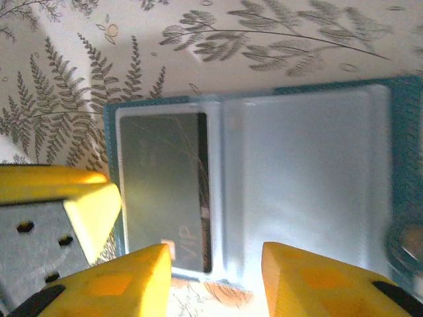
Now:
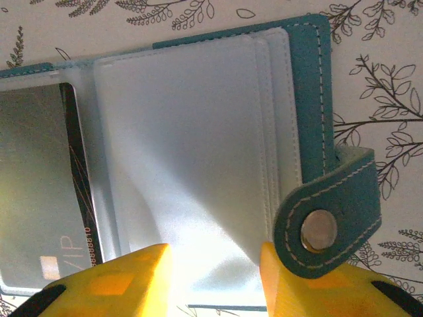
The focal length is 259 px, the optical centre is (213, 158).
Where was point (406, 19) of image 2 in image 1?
out of view
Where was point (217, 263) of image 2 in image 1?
hidden
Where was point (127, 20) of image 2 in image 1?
[250, 67]
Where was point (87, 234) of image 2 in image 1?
[203, 228]
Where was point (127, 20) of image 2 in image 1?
[249, 67]
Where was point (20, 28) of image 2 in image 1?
[163, 67]
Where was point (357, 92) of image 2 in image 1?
out of view
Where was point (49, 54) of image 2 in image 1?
[183, 87]
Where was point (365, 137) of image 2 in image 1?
out of view
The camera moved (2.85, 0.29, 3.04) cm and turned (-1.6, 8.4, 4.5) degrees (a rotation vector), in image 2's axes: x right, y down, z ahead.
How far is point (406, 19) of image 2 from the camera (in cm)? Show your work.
In image 1: out of view, so can't triangulate
Depth by eye ≈ 7.9 cm
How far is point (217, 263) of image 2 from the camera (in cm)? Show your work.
In image 1: hidden, so can't triangulate
Depth by eye ≈ 9.8 cm
